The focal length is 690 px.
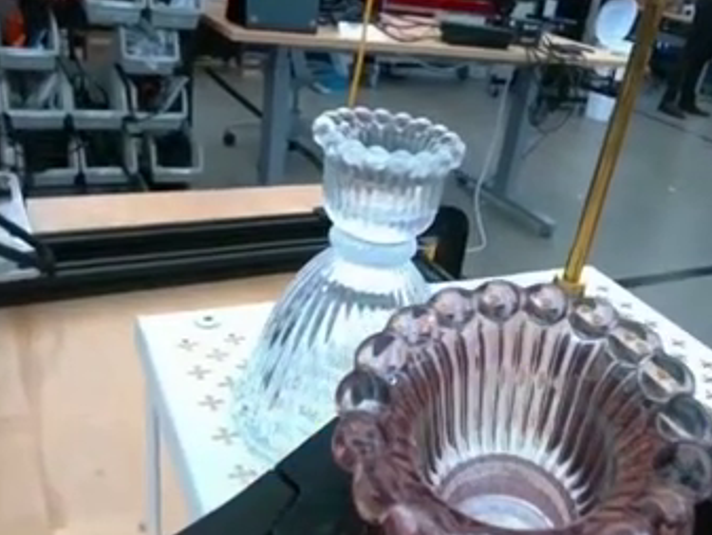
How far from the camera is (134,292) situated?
525mm

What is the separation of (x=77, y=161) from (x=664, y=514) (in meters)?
2.191

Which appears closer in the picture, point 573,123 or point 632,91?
point 632,91

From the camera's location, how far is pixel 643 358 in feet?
0.273

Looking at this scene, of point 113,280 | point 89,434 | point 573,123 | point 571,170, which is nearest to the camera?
point 89,434

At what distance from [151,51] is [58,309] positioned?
5.573ft

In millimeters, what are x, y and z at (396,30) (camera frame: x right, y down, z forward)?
(149, -829, 2413)

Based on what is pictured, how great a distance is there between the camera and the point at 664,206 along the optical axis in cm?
354.3

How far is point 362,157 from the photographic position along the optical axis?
18.9 cm

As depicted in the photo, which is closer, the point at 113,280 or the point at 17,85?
the point at 113,280

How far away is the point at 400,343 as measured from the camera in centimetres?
8.4

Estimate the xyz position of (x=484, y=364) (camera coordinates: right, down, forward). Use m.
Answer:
(0.017, 0.013, 0.089)

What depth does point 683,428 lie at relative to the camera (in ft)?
0.244

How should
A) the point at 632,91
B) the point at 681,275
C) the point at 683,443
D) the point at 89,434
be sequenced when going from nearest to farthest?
the point at 683,443, the point at 632,91, the point at 89,434, the point at 681,275

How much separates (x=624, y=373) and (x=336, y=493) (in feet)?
0.132

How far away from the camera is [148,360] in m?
0.232

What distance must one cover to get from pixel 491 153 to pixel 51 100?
7.146 feet

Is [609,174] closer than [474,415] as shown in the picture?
No

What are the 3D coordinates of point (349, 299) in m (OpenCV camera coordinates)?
(-0.001, 0.010, 0.207)

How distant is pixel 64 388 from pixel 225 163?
2765 millimetres

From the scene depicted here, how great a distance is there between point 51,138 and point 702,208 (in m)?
3.180

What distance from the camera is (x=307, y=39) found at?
6.887 ft

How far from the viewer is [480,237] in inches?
112.44
